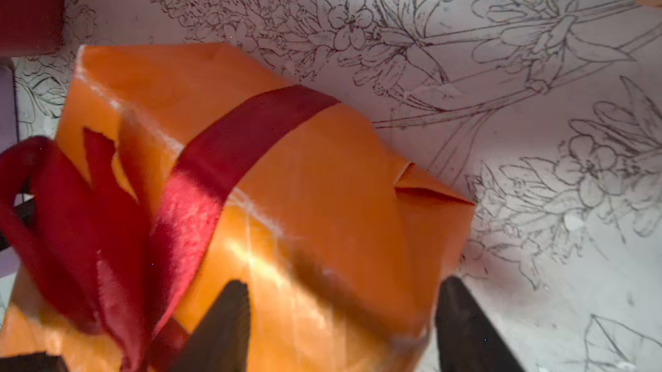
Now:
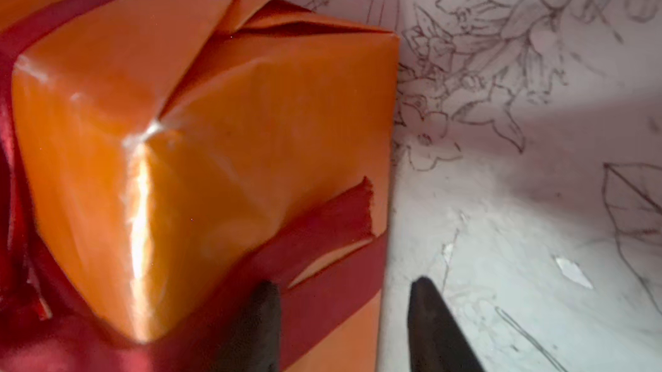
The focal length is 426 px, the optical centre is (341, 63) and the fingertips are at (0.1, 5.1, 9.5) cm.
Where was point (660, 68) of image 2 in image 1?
[643, 267]
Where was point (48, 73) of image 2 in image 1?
[282, 228]
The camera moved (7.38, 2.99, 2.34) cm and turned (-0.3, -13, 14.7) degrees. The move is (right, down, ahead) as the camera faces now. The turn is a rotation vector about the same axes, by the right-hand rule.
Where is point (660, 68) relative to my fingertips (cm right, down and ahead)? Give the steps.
In image 1: (643, 267)
Lens distortion: small
With the camera's turn undone = (643, 267) rotated by (0.3, 13, -14.7) degrees = (876, 196)
Parallax in x = 876 − 660 = 216 px
Pixels from centre = 876 − 341 = 535 px
Depth = (focal length × move right − pixels from centre × move ahead) / parallax = (426 × 7.38 − 535 × 2.34) / 216 = (3143.88 − 1251.9) / 216 = 1891.98 / 216 = 8.8 cm
Right of the camera = (x − centre x) × depth / focal length = (660 − 341) × 8.8 / 426 = 6.6 cm
Down from the camera = (y − centre y) × depth / focal length = (68 − 63) × 8.8 / 426 = 0.1 cm
From the fingertips = (right, down, depth) − fingertips = (6.6, 0.1, 8.8) − (0.1, 5.1, 9.5) = (6.5, -5.0, -0.7) cm
Is that point where the fingertips would close? no
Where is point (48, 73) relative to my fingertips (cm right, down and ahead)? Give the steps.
In image 1: (282, 228)
Lens distortion: small
With the camera's turn undone = (282, 228) rotated by (0.3, 13, -14.7) degrees = (422, 224)
Parallax in x = 422 − 48 = 374 px
Pixels from centre = 422 − 341 = 81 px
Depth = (focal length × move right − pixels from centre × move ahead) / parallax = (426 × 7.38 − 81 × 2.34) / 374 = (3143.88 − 189.54) / 374 = 2954.34 / 374 = 7.9 cm
Right of the camera = (x − centre x) × depth / focal length = (48 − 341) × 7.9 / 426 = -5.4 cm
Down from the camera = (y − centre y) × depth / focal length = (73 − 63) × 7.9 / 426 = 0.2 cm
From the fingertips = (right, down, depth) − fingertips = (-5.4, 0.2, 7.9) − (0.1, 5.1, 9.5) = (-5.5, -4.9, -1.6) cm
Is that point where the fingertips would close? no
